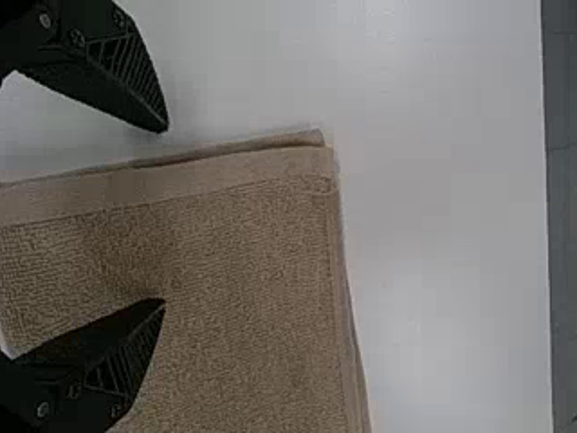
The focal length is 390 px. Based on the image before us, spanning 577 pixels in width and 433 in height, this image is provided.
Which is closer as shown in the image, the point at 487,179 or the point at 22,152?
the point at 22,152

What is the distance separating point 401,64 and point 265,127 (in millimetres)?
92

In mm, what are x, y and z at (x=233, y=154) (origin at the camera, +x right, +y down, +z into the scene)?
(-28, -32, 201)

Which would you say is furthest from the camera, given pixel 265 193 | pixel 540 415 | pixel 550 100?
pixel 550 100

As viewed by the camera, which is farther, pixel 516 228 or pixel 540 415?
pixel 540 415

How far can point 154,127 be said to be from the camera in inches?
7.09

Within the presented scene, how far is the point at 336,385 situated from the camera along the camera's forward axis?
24.2cm

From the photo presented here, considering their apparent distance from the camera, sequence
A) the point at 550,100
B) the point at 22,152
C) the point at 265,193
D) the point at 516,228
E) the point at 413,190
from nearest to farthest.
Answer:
the point at 22,152 < the point at 265,193 < the point at 413,190 < the point at 516,228 < the point at 550,100

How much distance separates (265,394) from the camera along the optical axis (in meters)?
0.227

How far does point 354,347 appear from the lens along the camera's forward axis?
0.244 m

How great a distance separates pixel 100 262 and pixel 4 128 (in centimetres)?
6.8

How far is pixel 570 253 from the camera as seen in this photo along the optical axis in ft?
4.950

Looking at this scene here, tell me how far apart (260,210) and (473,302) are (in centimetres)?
17.4

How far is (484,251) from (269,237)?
0.529ft

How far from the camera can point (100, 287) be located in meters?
0.191

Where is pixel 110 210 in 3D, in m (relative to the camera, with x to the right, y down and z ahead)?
(-0.082, -0.003, 0.187)

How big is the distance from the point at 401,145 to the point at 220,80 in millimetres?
112

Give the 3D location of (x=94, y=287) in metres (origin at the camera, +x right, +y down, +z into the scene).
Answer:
(-0.091, 0.034, 0.190)

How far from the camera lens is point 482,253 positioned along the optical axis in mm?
270

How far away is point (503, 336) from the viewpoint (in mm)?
291

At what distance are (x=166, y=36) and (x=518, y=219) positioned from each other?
0.852ft

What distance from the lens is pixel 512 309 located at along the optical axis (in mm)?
290
